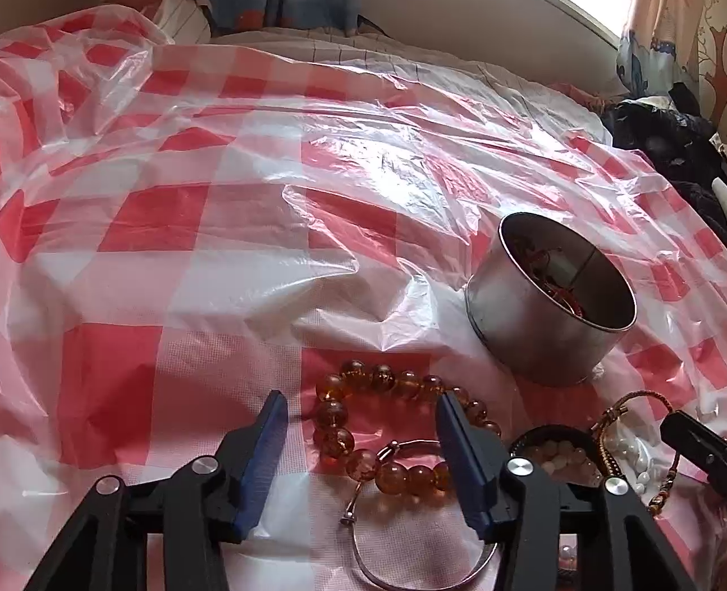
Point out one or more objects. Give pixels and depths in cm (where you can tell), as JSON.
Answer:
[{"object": "metal tin", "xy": [549, 312], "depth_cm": 14.2}, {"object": "silver bangle", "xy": [417, 570]}, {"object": "checked plastic sheet", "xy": [192, 260], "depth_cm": 14.5}, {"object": "amber bead bracelet", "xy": [390, 428]}]

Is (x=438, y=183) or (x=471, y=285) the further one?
(x=438, y=183)

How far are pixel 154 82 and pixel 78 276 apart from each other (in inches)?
15.09

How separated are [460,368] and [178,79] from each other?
0.486m

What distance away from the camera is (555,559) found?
0.042m

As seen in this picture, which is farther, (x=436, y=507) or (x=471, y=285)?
(x=471, y=285)

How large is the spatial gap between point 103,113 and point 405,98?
16.34 inches

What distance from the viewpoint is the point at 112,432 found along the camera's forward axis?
0.288 ft

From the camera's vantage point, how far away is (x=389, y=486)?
0.106 m

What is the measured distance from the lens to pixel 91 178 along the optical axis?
0.588 feet

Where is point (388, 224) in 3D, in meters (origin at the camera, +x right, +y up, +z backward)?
(0.015, 0.042, -0.205)

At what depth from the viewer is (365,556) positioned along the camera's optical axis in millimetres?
88

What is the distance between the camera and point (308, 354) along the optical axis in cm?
13.3

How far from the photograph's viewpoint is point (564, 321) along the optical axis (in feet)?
0.459

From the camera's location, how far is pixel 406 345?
5.84 inches

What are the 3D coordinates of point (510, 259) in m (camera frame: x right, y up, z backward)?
(0.070, 0.018, -0.155)

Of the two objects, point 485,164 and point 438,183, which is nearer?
point 438,183

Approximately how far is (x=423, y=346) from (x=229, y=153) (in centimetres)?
18.0
